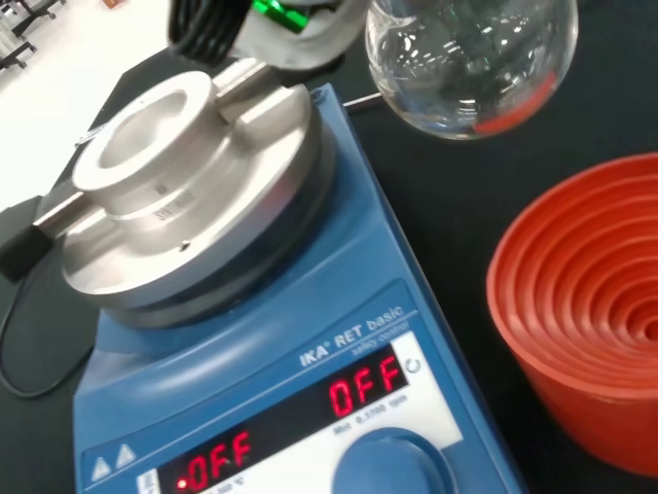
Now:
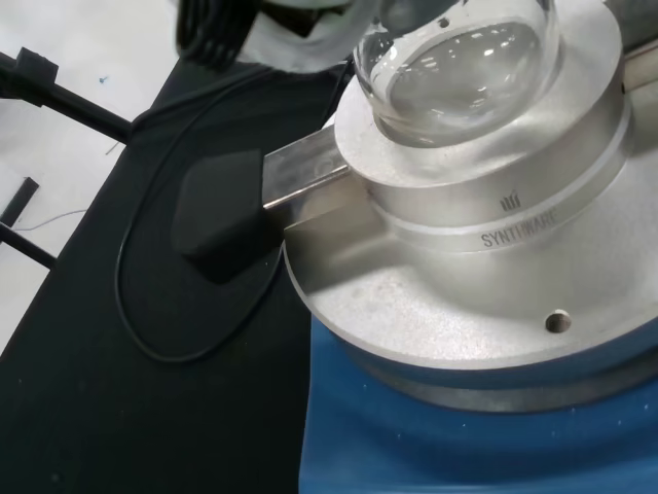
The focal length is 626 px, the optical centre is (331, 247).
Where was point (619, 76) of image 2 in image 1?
[210, 112]
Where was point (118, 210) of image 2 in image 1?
[2, 299]
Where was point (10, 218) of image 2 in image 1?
out of view
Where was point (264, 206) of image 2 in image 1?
[34, 223]
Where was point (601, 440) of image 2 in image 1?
[234, 319]
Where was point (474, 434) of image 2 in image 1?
[175, 340]
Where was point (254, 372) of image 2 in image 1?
hidden
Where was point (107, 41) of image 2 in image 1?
[36, 193]
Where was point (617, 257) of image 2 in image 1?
[219, 208]
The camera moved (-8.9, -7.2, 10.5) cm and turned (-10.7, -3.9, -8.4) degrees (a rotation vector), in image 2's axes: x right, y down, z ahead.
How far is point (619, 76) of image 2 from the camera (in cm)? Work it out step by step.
Same point in image 1: (210, 112)
Lens distortion: small
Corrected for the turn = (210, 112) rotated by (10.7, 3.9, 8.4) degrees = (278, -29)
Shift in x = 278 - 619 = -341 px
Pixels from centre = 278 - 331 = -53 px
Depth = (focal length * move right - pixels from centre * move ahead) / shift = (626 * (-8.9) - (-53) * 10.5) / (-341) = (-5571.4 - (-556.5)) / (-341) = -5014.9 / (-341) = 14.7 cm
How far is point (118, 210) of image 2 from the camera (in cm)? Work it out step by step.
Same point in image 1: (2, 299)
Lens distortion: small
Corrected for the turn = (2, 299) rotated by (10.7, 3.9, 8.4) degrees = (56, 138)
Shift in y = 138 - 210 = -72 px
Pixels from centre = 138 - 247 = -109 px
Depth = (focal length * move down - pixels from centre * move ahead) / shift = (626 * (-7.2) - (-109) * 10.5) / (-72) = (-4507.2 - (-1144.5)) / (-72) = -3362.7 / (-72) = 46.7 cm
